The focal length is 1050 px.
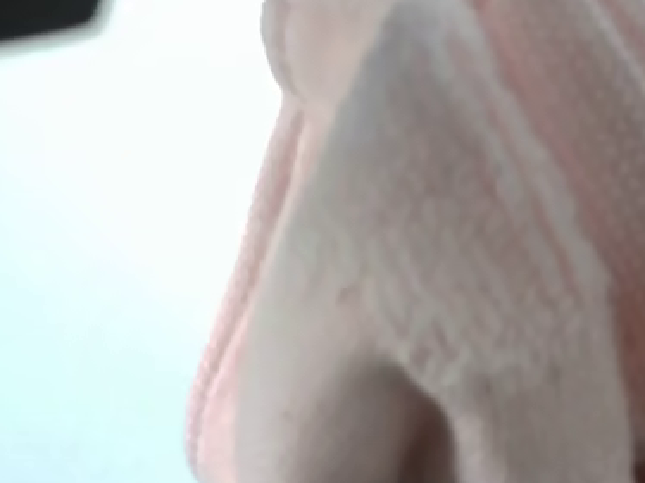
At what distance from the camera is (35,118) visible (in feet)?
0.821

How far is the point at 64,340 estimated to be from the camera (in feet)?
0.811

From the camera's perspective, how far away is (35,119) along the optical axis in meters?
0.250

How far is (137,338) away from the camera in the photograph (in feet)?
0.734

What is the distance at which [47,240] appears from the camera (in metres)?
0.250

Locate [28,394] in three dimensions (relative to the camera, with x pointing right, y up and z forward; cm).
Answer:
(-7.4, -3.9, 26.2)

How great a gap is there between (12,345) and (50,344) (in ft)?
0.066

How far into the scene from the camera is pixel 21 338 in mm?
262

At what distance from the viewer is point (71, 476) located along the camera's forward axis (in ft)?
0.815

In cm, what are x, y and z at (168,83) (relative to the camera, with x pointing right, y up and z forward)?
(-3.1, 3.2, 21.0)

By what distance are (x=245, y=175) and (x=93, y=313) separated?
64 mm

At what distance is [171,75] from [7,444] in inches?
4.69

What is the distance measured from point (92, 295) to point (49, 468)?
0.165 ft

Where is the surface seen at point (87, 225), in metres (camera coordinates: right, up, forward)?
(-0.053, 0.004, 0.236)

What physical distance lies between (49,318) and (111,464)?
0.133 feet

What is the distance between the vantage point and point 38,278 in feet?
0.835

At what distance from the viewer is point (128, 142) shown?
0.727 feet

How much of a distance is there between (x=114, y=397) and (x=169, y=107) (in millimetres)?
67
